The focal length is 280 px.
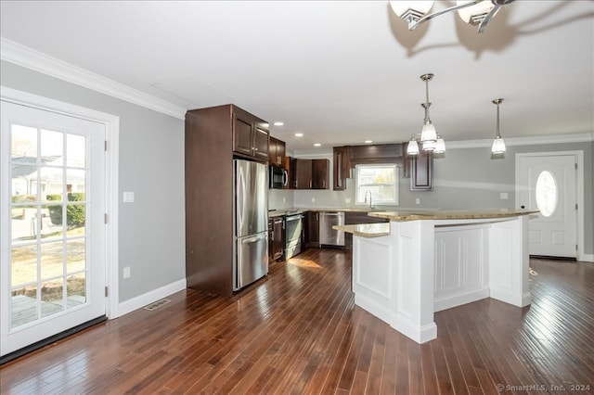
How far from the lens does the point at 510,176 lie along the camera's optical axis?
18.7ft

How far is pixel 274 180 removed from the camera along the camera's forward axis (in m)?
5.72

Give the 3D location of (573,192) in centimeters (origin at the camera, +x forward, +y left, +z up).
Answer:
(537, -525, 10)

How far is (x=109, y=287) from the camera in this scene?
2.93m

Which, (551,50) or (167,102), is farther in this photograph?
(167,102)

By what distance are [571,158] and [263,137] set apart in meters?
5.86

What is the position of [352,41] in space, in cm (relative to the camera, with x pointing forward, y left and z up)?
(203, -40, 112)

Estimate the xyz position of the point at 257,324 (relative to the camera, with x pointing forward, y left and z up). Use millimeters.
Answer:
(2818, 393, -1263)

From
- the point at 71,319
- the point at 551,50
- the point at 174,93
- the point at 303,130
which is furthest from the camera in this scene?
the point at 303,130

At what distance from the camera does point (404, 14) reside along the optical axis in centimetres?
127

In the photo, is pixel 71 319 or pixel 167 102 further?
pixel 167 102

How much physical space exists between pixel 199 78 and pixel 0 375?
275cm

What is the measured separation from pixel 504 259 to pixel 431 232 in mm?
1541

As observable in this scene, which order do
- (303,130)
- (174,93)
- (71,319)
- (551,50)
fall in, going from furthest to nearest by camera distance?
(303,130) → (174,93) → (71,319) → (551,50)

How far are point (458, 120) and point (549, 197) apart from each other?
9.95 feet

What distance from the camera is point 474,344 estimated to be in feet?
7.93

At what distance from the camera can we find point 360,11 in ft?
5.58

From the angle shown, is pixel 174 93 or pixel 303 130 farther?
pixel 303 130

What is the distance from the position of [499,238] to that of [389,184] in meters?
3.30

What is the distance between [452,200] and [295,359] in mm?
5222

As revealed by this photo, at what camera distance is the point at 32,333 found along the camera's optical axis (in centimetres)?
235

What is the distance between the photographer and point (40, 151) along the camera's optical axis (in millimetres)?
2420

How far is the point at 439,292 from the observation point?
309 cm
